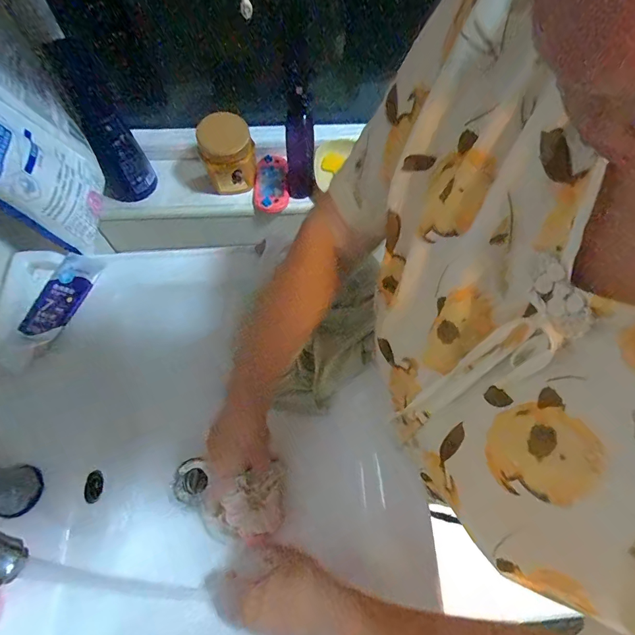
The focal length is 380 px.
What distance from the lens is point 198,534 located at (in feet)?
1.622

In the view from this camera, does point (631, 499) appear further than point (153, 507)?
No

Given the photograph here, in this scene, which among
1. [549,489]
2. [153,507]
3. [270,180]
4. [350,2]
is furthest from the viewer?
[270,180]

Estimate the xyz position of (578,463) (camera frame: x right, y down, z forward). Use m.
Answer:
(0.146, 0.082, 0.213)

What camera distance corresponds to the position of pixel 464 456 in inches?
10.98

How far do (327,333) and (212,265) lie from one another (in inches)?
7.41

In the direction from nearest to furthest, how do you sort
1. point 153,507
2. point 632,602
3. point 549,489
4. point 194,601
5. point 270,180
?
point 632,602
point 549,489
point 194,601
point 153,507
point 270,180

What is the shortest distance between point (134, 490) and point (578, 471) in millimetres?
500

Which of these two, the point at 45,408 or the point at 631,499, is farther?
the point at 45,408

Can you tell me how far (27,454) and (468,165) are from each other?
21.40 inches

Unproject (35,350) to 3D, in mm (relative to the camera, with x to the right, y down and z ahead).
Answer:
(-345, 40, 463)

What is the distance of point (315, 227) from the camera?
433mm

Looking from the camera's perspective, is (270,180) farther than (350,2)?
Yes

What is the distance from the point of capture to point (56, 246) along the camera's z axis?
0.504 meters

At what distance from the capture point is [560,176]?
195mm

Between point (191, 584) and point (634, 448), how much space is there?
0.472m

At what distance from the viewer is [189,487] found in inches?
20.90

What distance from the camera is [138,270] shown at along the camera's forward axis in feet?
1.682

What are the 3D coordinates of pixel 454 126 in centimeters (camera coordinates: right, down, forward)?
(8.5, -11.9, 23.5)

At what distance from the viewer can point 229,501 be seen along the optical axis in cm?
49.2

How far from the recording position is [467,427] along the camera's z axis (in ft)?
0.931

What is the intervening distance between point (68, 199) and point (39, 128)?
96 millimetres

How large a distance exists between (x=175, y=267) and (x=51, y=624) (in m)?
0.410
